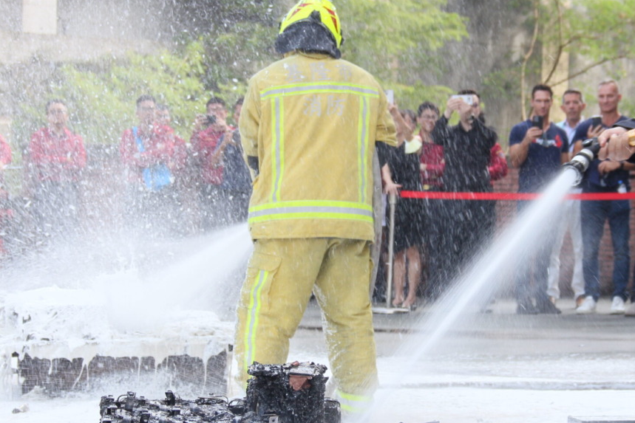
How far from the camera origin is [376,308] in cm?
1083

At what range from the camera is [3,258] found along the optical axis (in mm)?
10895

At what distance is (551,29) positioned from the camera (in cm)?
2326

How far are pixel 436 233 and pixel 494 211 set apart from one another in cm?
64

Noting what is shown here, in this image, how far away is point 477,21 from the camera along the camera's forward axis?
23.6 m

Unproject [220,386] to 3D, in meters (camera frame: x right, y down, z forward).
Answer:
(-0.53, 0.97, 6.10)

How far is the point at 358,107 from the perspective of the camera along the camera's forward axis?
458 cm

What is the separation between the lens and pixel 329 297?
15.2ft

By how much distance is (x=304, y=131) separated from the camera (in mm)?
4476

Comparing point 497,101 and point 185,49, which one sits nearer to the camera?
point 185,49

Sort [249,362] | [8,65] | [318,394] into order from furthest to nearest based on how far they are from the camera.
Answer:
1. [8,65]
2. [249,362]
3. [318,394]

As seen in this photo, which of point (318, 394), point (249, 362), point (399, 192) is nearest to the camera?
point (318, 394)

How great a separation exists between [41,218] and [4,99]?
916 cm

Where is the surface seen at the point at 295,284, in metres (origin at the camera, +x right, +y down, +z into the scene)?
(-0.09, 0.29, 4.42)

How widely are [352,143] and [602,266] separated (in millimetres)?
8762

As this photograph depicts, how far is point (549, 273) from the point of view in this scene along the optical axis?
10.9 m

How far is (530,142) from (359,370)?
609cm

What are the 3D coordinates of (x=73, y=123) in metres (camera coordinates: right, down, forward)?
(-3.57, -1.28, 16.51)

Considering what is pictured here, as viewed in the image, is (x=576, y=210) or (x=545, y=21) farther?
(x=545, y=21)

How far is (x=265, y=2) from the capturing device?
19.5 metres

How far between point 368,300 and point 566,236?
7518 mm

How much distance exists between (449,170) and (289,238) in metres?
6.38
